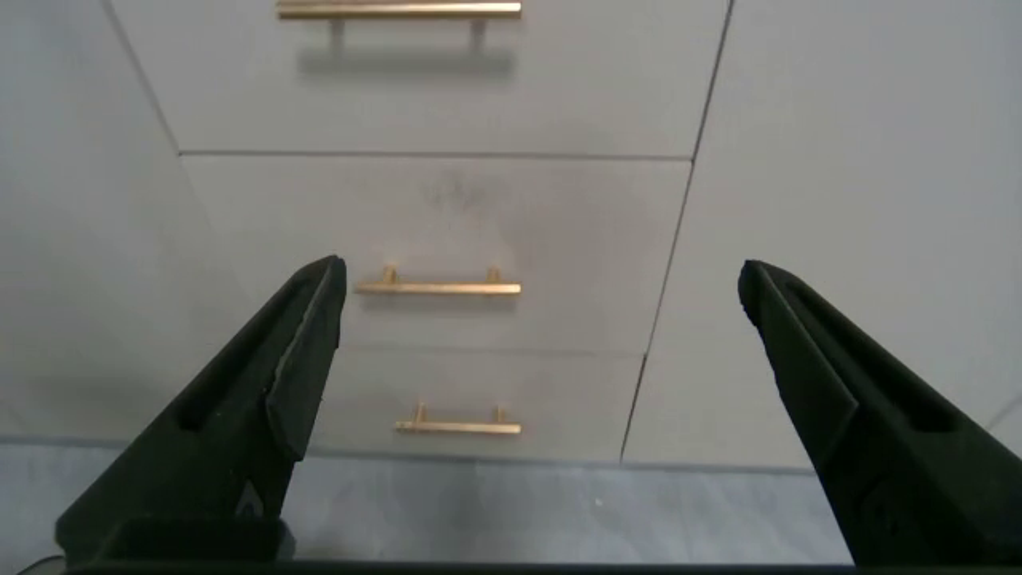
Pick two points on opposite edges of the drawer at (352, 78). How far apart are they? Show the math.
Physical size: about 35.6 cm
Edge pixels: (147, 78), (709, 78)
Size in the image = 709 - 147 = 562 px
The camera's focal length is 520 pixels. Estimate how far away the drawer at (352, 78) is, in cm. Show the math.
Distance = focal length * physical size / size in the image = 520 * 35.6 / 562 = 32.9 cm
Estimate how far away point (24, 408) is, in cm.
65.1
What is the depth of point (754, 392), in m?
0.542
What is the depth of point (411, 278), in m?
0.445
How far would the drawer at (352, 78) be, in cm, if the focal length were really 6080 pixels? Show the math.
Distance = focal length * physical size / size in the image = 6080 * 35.6 / 562 = 385.1 cm
